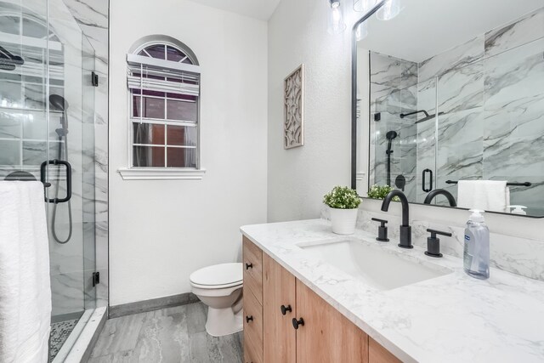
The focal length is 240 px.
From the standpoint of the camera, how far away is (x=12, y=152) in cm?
134

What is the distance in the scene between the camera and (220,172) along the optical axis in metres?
2.30

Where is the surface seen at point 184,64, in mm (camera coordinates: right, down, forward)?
(-787, -1049, 2150)

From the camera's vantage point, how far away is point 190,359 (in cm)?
152

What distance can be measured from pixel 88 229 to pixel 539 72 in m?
2.56

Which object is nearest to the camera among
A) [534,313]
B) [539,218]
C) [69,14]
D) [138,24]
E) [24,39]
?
[534,313]

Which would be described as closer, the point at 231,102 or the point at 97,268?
the point at 97,268

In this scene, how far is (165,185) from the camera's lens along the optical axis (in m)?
2.12

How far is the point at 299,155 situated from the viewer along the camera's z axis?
188 centimetres

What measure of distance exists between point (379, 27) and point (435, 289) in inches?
48.0

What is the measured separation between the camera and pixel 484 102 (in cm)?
80

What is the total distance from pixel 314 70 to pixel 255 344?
1.71m

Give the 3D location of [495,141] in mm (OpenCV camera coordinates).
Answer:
(715, -128, 768)

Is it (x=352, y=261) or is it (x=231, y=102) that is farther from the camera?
(x=231, y=102)

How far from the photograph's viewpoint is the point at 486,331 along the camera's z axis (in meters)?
0.45

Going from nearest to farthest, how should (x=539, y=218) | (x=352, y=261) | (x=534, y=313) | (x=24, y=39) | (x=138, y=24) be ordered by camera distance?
(x=534, y=313) → (x=539, y=218) → (x=352, y=261) → (x=24, y=39) → (x=138, y=24)

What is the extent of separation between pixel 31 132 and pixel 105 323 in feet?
4.85

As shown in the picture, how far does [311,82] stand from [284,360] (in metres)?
1.62

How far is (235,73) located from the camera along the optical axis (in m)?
2.36

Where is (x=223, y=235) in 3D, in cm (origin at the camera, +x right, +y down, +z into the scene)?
(-47, 52, 232)

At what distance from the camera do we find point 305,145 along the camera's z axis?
1.79 metres

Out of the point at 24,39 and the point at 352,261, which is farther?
the point at 24,39

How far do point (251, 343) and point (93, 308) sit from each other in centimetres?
145
